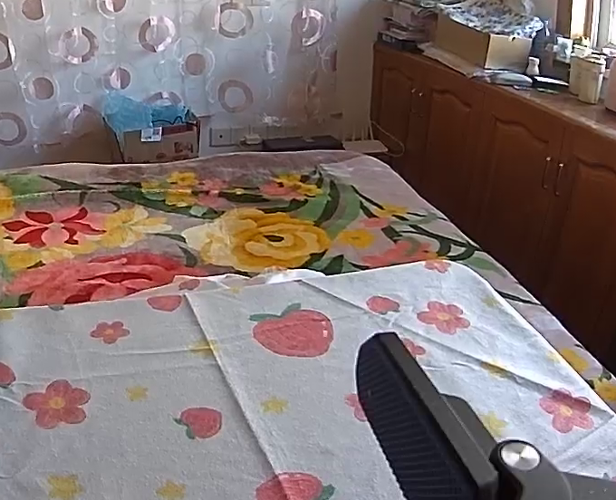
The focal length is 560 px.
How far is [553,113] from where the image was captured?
5.023ft

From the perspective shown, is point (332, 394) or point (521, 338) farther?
point (521, 338)

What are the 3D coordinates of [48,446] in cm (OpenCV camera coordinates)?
(-17.7, 14.6, 35.3)

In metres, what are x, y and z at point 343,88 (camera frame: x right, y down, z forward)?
(0.172, -0.683, 2.345)

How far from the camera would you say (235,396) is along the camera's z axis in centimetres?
43.3

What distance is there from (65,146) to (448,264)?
1785 millimetres

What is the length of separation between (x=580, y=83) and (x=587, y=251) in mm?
596

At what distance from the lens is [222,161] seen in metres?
1.579

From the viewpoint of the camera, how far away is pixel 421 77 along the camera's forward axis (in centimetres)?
208.8

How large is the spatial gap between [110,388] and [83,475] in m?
0.091

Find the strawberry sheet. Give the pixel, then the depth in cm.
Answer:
[172, 495], 33.9 cm

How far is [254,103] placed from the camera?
2212 millimetres

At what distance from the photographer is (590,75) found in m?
1.653

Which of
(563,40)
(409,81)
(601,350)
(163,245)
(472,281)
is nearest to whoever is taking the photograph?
(472,281)

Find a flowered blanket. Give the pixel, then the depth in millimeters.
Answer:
[217,233], 1236 millimeters

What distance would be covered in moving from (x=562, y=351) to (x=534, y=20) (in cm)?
139.7

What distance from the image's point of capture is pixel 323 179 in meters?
1.548

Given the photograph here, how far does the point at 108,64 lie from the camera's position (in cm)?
193.8

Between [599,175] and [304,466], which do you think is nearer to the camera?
[304,466]
